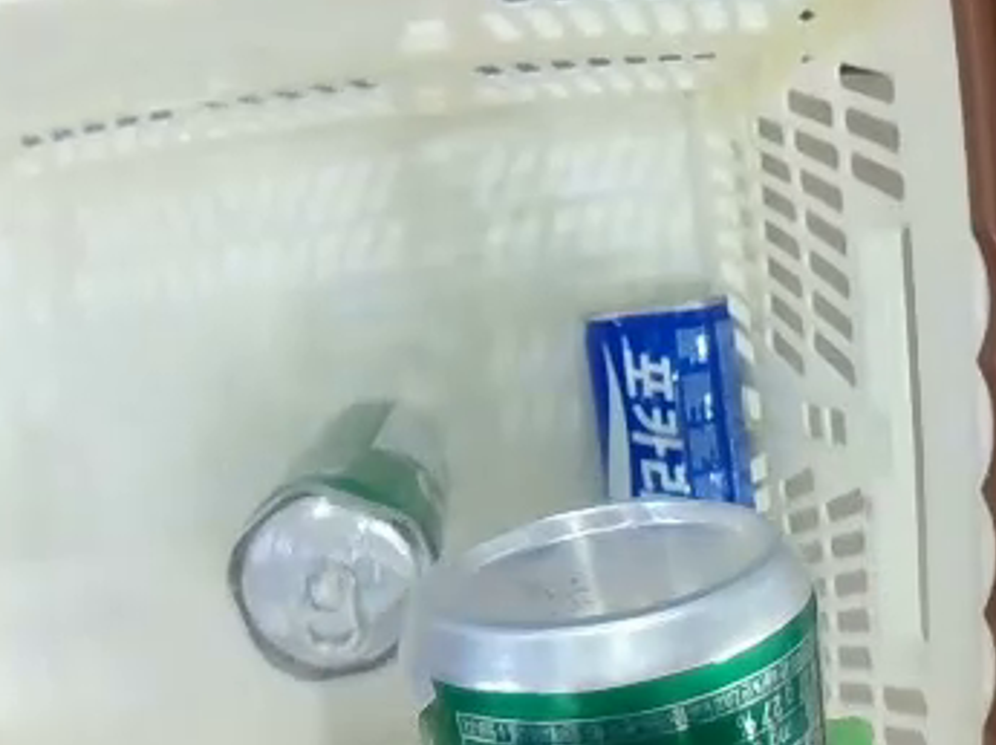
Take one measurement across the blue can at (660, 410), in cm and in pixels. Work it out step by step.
Actual span ≈ 4.8 cm
Endpoints: (598, 418), (742, 400)
Span in the image = √((742 − 598)² + (418 − 400)²) = 145 px
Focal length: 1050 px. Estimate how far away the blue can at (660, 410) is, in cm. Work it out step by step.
Depth = focal length × actual span / span in the image = 1050 × 4.8 / 145 = 34.8 cm
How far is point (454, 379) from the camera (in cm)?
37.7
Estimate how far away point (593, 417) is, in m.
0.385
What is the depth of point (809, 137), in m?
0.284
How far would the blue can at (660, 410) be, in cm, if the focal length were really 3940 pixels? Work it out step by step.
Depth = focal length × actual span / span in the image = 3940 × 4.8 / 145 = 130.4 cm
